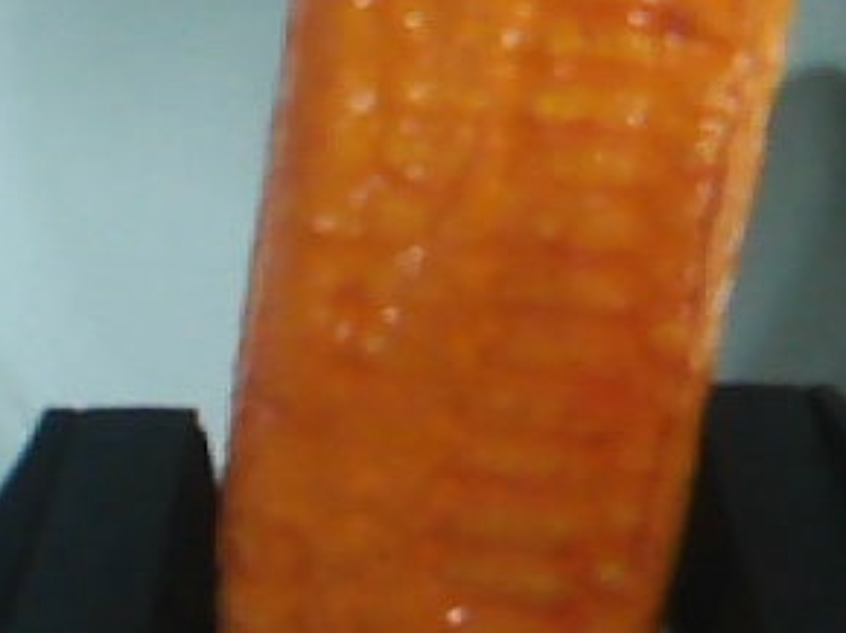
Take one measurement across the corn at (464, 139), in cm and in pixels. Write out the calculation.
Actual size ≈ 3.3 cm
Endpoints: (278, 112), (754, 182)
Size in the image = √((754 − 278)² + (182 − 112)²) = 481 px
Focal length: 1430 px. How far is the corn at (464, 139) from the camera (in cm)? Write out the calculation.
Depth = focal length × actual size / size in the image = 1430 × 3.3 / 481 = 9.8 cm
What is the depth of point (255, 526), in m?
0.100
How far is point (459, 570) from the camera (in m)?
0.095
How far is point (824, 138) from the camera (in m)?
0.204
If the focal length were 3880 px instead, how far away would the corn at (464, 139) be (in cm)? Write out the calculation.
Depth = focal length × actual size / size in the image = 3880 × 3.3 / 481 = 26.6 cm
